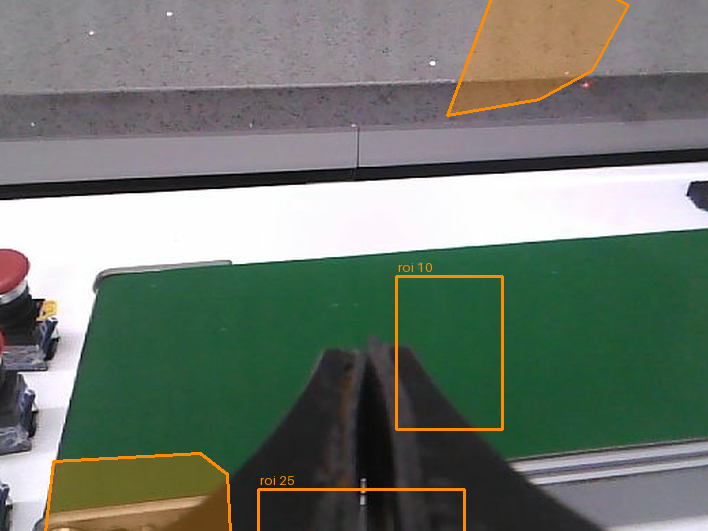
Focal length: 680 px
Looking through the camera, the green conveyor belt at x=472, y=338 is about 36.9 cm away.
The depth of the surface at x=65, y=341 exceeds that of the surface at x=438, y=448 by 37.3 cm.
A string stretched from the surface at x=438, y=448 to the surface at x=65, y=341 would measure 42.4 cm.
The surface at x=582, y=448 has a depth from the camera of 31.9 cm.
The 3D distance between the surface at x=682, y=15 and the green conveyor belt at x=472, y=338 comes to 46.2 cm.
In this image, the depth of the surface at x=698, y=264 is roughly 41.2 cm.
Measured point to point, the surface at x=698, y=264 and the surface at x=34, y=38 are 54.9 cm apart.
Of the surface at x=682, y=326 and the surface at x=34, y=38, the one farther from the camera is the surface at x=34, y=38.
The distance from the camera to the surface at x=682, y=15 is 64.2 cm.
